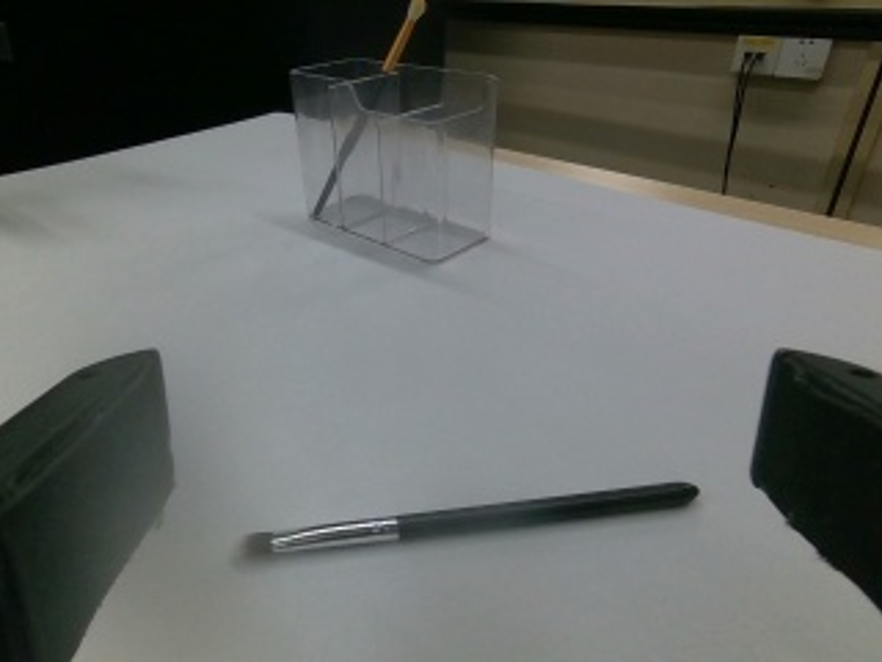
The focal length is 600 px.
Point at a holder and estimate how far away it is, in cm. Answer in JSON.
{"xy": [401, 155], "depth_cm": 33.9}
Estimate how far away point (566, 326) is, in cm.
30.1
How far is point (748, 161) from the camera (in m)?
1.388
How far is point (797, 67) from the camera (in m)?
1.229
